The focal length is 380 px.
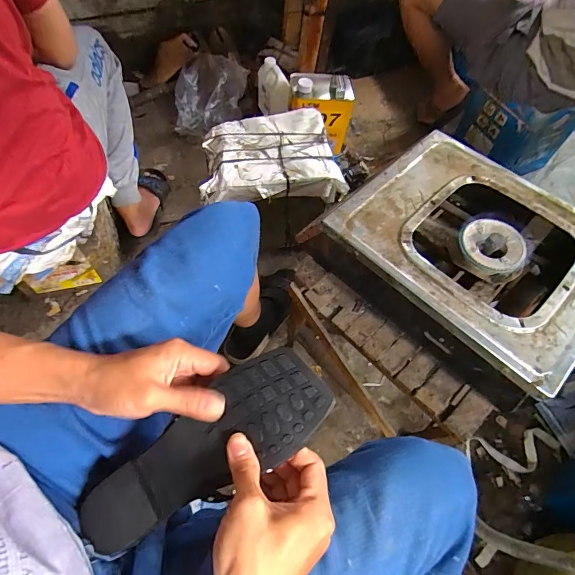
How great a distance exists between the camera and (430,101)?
4.042 ft

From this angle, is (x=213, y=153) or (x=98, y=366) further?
(x=213, y=153)

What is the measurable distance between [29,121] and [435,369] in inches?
26.55

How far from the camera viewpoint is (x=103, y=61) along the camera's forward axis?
0.833 metres

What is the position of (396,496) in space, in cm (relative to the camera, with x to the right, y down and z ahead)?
(9.5, 18.2, 33.4)

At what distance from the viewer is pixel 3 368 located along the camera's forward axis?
1.022 ft

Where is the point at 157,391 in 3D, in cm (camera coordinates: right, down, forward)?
(-11.0, 8.8, 32.5)

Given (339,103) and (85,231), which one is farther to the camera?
(339,103)

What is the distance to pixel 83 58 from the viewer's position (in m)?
0.743

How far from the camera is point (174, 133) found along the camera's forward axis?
124.3 centimetres

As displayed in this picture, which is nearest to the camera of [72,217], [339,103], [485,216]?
[485,216]

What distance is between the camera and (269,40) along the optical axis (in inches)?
54.21

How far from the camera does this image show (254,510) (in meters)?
0.271

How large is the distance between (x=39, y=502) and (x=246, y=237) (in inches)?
12.45

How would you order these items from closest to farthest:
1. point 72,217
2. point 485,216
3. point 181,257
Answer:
point 181,257, point 485,216, point 72,217

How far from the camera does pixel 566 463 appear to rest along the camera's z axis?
806 millimetres

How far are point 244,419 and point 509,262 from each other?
392mm

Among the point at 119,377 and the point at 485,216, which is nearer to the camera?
the point at 119,377

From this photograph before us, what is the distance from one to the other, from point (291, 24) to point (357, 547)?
4.705ft

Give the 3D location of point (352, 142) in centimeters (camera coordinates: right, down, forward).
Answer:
(21.7, -48.4, 127.4)

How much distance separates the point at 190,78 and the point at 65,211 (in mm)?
793

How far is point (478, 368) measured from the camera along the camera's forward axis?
1.506 ft

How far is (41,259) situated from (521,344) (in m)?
0.785
